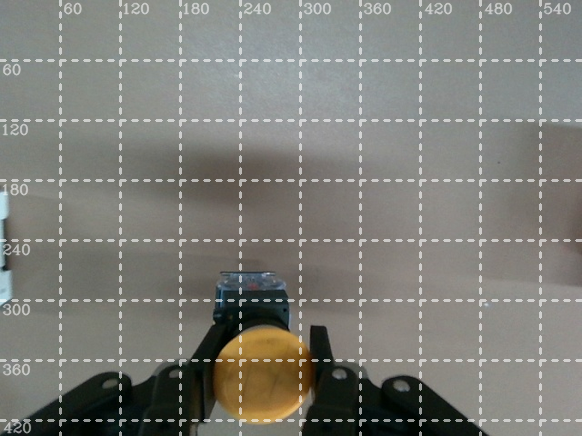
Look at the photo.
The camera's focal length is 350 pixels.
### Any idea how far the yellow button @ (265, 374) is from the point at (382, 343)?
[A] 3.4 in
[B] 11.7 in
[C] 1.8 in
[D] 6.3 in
D

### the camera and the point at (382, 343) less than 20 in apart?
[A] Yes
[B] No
A

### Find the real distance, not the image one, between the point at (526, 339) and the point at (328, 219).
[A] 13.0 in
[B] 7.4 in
B

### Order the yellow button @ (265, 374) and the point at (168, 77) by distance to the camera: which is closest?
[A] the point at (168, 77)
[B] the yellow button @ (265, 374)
B

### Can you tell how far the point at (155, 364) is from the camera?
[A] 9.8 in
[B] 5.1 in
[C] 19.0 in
A

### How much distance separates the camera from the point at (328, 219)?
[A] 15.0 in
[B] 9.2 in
B

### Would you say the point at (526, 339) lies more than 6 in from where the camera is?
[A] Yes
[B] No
A

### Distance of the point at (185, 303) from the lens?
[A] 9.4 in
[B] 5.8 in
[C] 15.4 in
A

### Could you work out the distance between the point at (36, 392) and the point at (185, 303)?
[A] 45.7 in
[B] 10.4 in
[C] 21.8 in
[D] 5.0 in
D

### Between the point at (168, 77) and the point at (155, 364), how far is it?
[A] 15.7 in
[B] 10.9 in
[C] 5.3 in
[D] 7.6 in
D

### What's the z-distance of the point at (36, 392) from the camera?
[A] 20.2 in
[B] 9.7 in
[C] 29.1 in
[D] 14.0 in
B

